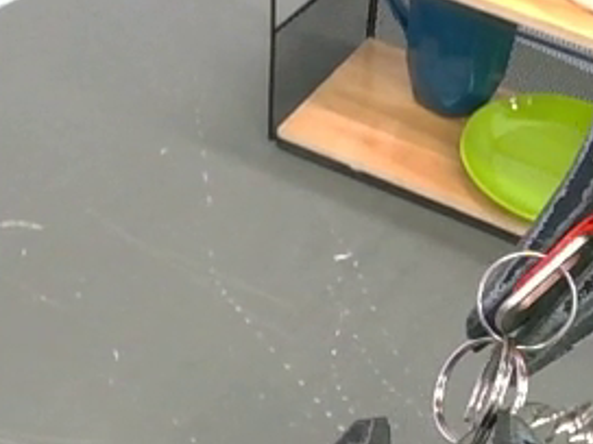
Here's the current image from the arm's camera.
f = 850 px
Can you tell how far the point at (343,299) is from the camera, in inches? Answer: Roughly 22.0 in.
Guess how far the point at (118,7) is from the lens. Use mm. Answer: 799 mm, roughly.
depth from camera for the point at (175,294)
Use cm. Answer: Somewhere near 55.9 cm.
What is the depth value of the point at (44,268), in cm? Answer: Close to 57.5 cm.
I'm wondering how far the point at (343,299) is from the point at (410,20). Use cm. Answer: It comes to 22.5 cm.
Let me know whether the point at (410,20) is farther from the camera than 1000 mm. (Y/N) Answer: N
